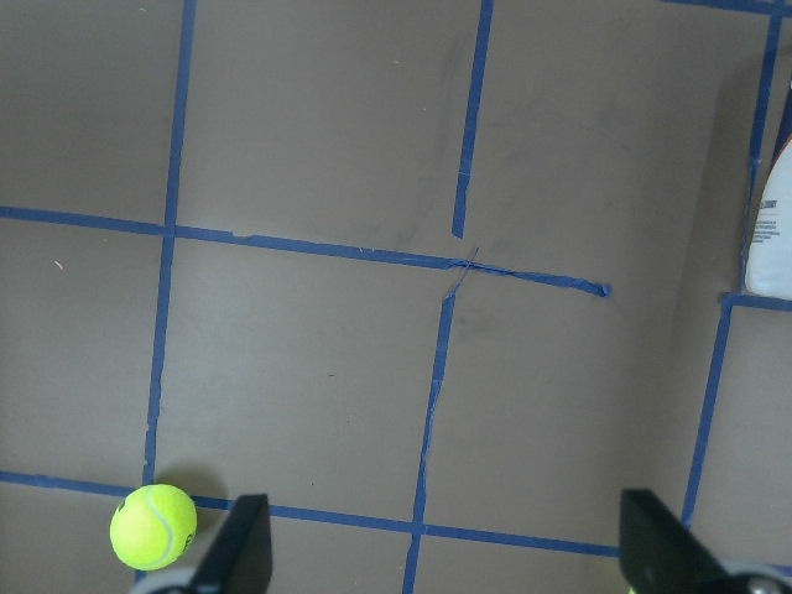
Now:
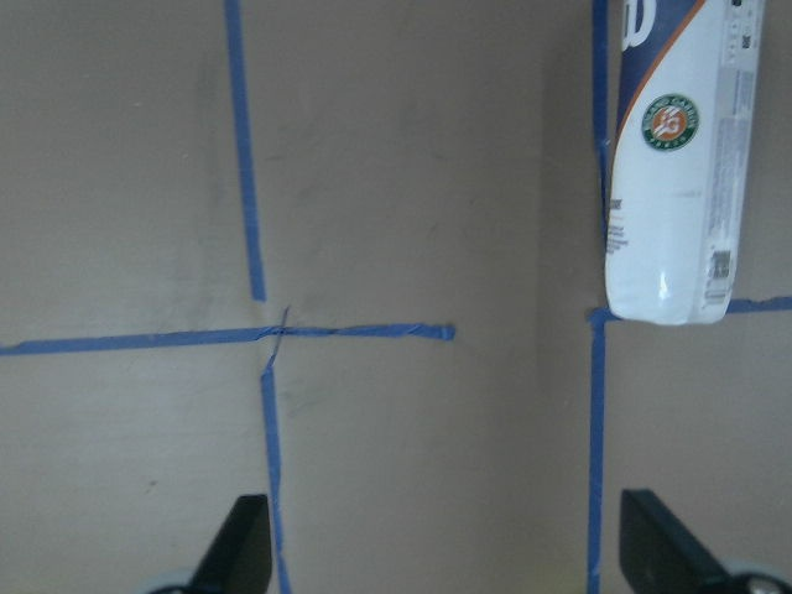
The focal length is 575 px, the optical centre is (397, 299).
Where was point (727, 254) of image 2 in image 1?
out of view
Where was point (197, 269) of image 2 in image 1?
[413, 201]
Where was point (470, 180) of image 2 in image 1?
[647, 170]
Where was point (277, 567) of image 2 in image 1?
[420, 469]
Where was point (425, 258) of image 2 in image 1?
[598, 225]
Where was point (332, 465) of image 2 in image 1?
[484, 387]
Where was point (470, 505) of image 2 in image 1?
[593, 444]
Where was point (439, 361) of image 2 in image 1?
[592, 314]
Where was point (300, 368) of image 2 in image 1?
[477, 298]
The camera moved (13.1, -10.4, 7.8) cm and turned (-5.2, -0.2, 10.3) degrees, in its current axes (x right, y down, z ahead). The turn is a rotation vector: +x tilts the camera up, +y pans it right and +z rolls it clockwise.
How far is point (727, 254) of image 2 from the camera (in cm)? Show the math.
Same point in image 1: out of view, so can't triangulate
Depth ≈ 33.3 cm
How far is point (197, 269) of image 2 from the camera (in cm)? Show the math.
Same point in image 1: (413, 201)
Lens distortion: small
Corrected for the turn = (413, 201) rotated by (5.2, 0.2, -10.3) degrees = (392, 145)
Shift in x = 392 - 197 = 195 px
Pixels from centre = 392 - 397 = -5 px
Depth = (focal length · move right - pixels from centre · move ahead) / shift = (575 · 13.1 - (-5) · 7.8) / 195 = (7532.5 - (-39)) / 195 = 7571.5 / 195 = 38.8 cm
